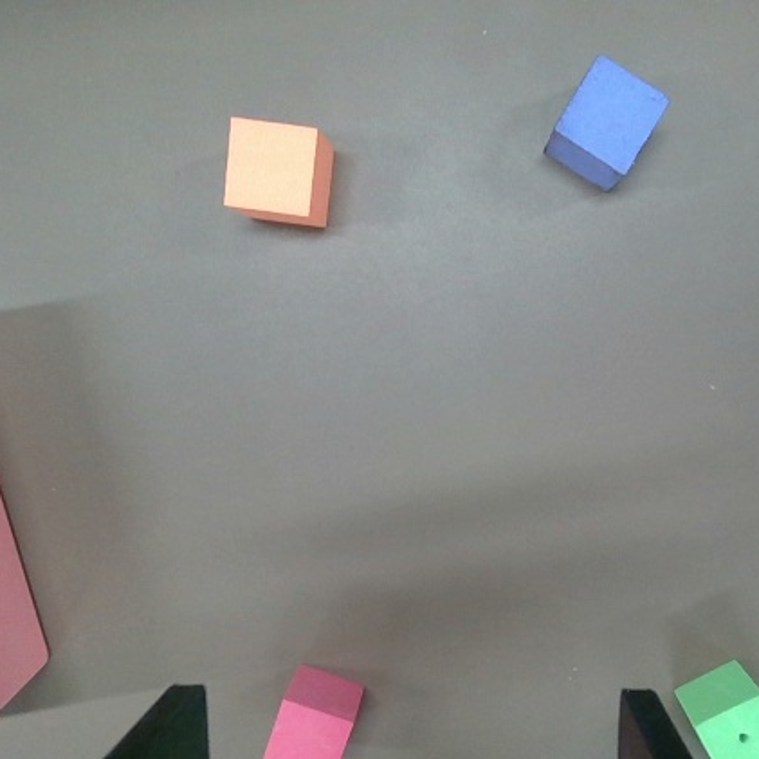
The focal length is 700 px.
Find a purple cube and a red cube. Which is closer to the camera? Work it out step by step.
Purple cube: at (606, 123), depth ≈ 47.3 cm
Red cube: at (312, 722), depth ≈ 54.6 cm
Depths: 47.3 < 54.6
Answer: purple cube
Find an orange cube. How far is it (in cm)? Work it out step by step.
Position in the image: (278, 172)
Edge pixels: (273, 222), (284, 123)
Span in pixels = √((284 − 273)² + (222 − 123)²) = 100 px
Actual span ≈ 6.6 cm
Distance from the camera = focal length × actual span ÷ span in pixels = 700 × 6.6 ÷ 100 = 46.2 cm
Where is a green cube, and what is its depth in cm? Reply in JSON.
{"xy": [732, 714], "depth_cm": 55.0}
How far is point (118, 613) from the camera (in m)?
0.595
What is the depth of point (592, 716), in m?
0.607
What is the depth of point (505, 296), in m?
0.551
